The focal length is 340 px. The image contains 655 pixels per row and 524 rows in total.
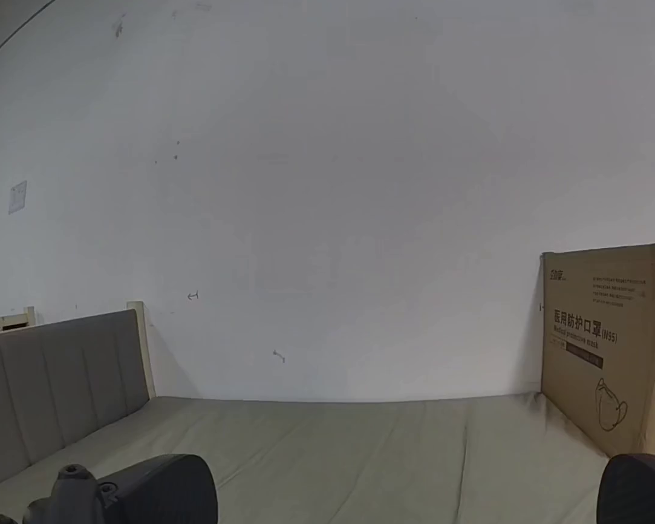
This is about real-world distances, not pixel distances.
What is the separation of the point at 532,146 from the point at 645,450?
1.02 m

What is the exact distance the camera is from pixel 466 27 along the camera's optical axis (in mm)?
1081

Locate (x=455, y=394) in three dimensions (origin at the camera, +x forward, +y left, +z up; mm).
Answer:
(1054, -427, -453)

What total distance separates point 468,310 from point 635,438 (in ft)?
2.22

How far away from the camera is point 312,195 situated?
1172mm

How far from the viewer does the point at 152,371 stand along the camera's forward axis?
1287 mm

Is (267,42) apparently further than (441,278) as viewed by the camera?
Yes

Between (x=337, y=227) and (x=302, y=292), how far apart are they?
247 millimetres

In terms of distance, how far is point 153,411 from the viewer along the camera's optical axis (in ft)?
3.54

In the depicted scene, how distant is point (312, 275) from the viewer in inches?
45.80

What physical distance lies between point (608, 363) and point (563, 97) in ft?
3.28

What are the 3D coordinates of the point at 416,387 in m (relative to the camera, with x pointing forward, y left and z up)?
(1.082, -0.293, -0.426)

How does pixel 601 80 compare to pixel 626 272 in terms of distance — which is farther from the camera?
pixel 601 80

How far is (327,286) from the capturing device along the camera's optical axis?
1.15 meters

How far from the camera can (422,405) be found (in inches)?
40.17

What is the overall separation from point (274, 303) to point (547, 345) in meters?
0.95

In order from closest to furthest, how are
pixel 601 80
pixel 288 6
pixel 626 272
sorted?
pixel 626 272 → pixel 601 80 → pixel 288 6

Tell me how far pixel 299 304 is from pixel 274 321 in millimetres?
111

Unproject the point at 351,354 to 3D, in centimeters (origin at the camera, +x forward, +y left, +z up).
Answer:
(112.9, -7.6, -31.0)

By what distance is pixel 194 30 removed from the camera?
1.32 metres

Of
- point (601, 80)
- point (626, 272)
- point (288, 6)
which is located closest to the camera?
point (626, 272)

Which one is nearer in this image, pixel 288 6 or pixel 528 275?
pixel 528 275

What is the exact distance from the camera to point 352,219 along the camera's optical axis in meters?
1.14
